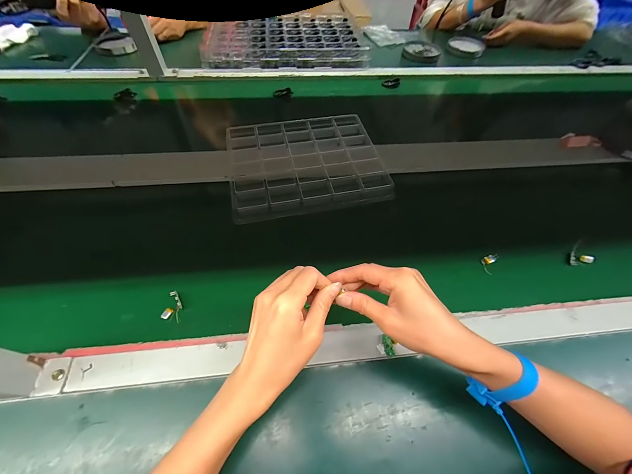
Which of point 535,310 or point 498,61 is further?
point 498,61

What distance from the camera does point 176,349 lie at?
0.35m

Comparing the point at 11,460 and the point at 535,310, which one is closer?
the point at 11,460

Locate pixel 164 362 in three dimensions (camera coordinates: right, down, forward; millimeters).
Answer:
(-187, 156, 336)

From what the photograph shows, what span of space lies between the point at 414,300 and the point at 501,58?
1126mm

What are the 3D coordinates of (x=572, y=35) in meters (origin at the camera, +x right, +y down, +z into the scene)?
(0.824, -0.648, 0.873)

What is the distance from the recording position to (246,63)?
2.434 feet

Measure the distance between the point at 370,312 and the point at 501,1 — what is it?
1.05 meters

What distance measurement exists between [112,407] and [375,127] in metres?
1.27

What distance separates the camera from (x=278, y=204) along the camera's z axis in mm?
483

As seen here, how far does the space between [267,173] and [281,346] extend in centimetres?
35.3

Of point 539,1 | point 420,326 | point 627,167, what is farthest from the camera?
point 539,1

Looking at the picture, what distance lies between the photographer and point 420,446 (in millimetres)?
302

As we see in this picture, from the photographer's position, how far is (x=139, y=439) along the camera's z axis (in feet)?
0.97

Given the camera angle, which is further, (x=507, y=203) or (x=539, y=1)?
(x=539, y=1)

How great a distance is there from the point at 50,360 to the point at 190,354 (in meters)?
0.17

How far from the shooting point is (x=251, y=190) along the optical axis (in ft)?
1.59

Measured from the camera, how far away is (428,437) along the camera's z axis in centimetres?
30.6

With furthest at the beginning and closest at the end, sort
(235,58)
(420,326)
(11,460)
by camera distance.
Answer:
(235,58) > (11,460) > (420,326)

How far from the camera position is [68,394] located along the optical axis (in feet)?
1.03

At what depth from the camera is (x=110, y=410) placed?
307mm

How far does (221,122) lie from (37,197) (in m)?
0.70

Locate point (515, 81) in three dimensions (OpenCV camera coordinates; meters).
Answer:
(0.760, -0.594, 1.037)
